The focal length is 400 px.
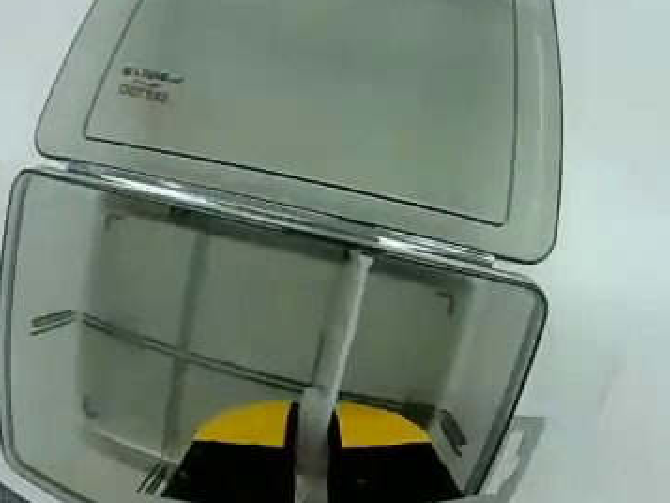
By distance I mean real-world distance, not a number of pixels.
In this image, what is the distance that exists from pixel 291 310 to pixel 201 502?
85 mm

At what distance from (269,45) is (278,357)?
4.32 inches

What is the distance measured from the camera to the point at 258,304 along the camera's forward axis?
141 millimetres

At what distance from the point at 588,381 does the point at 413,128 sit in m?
0.137

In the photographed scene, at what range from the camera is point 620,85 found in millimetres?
140

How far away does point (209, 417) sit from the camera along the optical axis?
0.470ft

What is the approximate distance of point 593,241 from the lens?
143 mm

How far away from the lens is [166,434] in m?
0.143

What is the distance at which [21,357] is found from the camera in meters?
0.105

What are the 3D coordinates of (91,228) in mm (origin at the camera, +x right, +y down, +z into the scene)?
(-98, -8, 137)

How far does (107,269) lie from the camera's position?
13.9 cm

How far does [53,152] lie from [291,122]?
0.256 feet

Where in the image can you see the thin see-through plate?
(340,333)

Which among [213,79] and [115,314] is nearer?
[213,79]

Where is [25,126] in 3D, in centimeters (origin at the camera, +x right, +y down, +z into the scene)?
(-14.5, -5.7, 13.7)

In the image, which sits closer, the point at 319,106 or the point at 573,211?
the point at 319,106

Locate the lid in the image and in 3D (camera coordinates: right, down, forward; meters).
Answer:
(316, 79), at (-0.005, -0.054, 0.116)

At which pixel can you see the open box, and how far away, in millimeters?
[42,333], 117 millimeters

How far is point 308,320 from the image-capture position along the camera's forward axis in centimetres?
14.2
